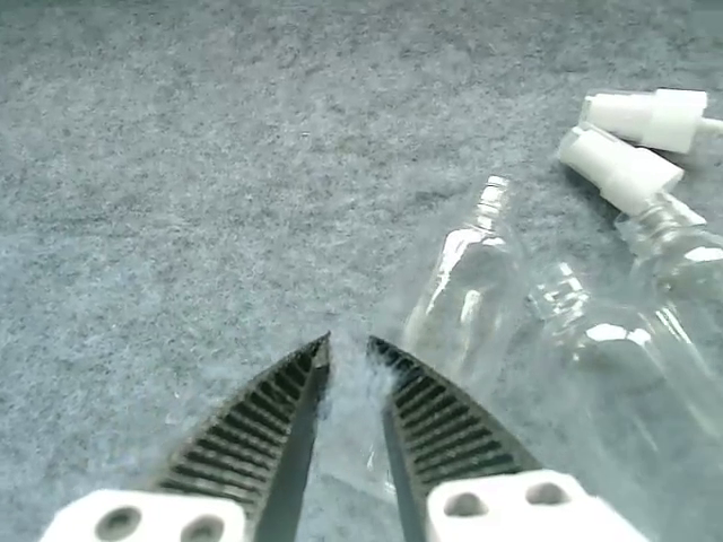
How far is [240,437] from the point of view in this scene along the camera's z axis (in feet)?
0.30

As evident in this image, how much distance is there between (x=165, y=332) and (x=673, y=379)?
0.18 metres

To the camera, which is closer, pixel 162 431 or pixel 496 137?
pixel 162 431

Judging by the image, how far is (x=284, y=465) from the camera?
9.0cm

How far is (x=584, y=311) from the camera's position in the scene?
0.586 feet

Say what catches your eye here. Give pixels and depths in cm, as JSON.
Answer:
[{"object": "grey table", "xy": [168, 171], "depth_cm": 22.4}]

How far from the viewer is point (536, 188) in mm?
202

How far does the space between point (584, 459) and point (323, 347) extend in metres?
0.10

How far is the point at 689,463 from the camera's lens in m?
0.16

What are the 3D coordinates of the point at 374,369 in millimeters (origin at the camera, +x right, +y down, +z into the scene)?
(3, 23, 116)

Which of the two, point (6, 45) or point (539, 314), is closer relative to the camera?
point (539, 314)

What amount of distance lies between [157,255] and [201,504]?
0.504 feet

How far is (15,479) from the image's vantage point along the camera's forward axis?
17.9 centimetres

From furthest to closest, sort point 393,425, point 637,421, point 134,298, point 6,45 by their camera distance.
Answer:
point 6,45 > point 134,298 > point 637,421 > point 393,425

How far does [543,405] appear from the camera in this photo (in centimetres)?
17.0

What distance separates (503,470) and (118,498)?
0.06 metres

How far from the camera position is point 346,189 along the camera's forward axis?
0.21 m

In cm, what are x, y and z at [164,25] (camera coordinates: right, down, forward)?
(-10.1, -12.4, 26.2)
